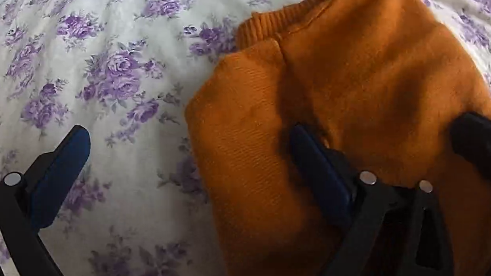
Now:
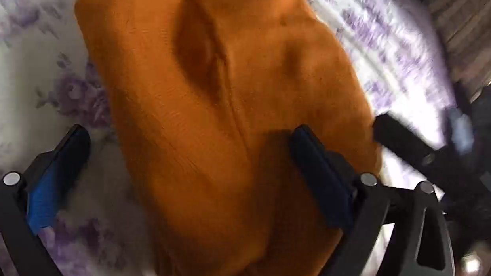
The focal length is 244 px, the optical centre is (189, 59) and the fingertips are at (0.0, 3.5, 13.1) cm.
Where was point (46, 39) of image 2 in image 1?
[166, 126]
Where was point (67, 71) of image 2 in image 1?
[188, 155]
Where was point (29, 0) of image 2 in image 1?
[145, 93]
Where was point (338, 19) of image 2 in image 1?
out of view
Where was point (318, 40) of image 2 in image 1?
[439, 55]
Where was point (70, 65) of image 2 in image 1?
[190, 148]
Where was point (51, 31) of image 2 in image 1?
[170, 119]
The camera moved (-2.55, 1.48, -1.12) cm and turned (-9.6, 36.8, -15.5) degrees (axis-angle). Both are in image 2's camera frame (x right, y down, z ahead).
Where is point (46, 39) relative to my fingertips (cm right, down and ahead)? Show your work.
In image 1: (166, 126)
Lens distortion: too large to triangulate
Depth by eye ≈ 12.0 cm
Right of the camera ≈ -8.0 cm
Down from the camera ≈ -1.2 cm
From the fingertips = (right, down, depth) − fingertips = (-8.0, -1.2, 12.0) − (0.0, 3.5, 13.1) = (-8.0, -4.7, -1.1) cm
Would the fingertips close on that exact spot? no
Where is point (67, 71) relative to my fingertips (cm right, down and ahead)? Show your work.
In image 1: (188, 155)
Lens distortion: too large to triangulate
Depth by eye ≈ 11.6 cm
Right of the camera ≈ -6.4 cm
Down from the camera ≈ 0.6 cm
From the fingertips = (right, down, depth) − fingertips = (-6.4, 0.6, 11.6) − (0.0, 3.5, 13.1) = (-6.4, -2.9, -1.5) cm
Would the fingertips close on that exact spot? no
